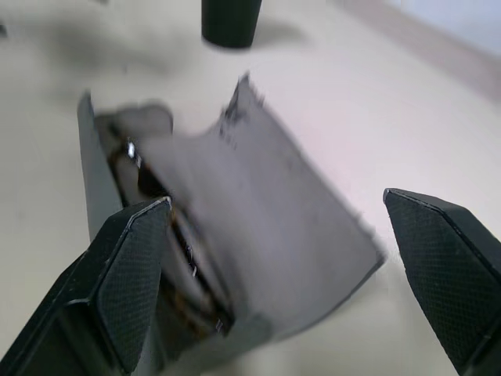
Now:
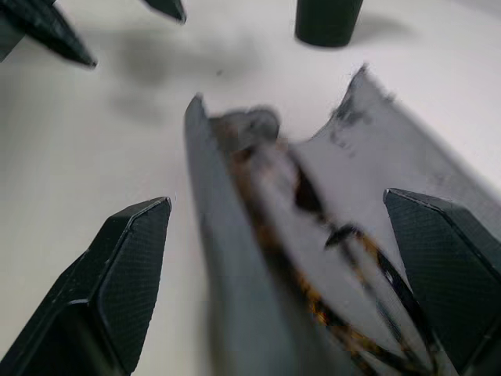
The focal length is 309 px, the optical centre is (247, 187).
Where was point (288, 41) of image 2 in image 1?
[195, 40]
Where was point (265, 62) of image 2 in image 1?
[170, 60]
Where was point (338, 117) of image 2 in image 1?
[226, 115]
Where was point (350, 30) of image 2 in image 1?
[251, 34]
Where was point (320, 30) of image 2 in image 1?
[223, 33]
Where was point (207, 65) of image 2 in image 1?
[112, 60]
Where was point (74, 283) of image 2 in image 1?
on the gripper
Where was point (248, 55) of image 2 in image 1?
[154, 52]
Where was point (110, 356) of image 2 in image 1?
on the gripper
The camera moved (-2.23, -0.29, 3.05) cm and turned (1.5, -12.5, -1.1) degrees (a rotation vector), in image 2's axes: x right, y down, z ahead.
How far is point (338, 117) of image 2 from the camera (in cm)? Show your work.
Match in image 1: (226, 115)
Lens distortion: small
Corrected for the turn = (226, 115) rotated by (-1.5, 12.5, 1.1) degrees = (295, 123)
Parallax in x = 295 - 338 = -43 px
Pixels from centre = 295 - 247 = 48 px
Depth = (focal length · move right - pixels from centre · move ahead) / parallax = (309 · (-2.23) - 48 · 3.05) / (-43) = (-689.07 - 146.4) / (-43) = -835.47 / (-43) = 19.4 cm
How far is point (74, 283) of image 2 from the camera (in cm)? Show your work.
Match in image 1: it moves with the camera, so can't triangulate
Depth ≈ 5.8 cm
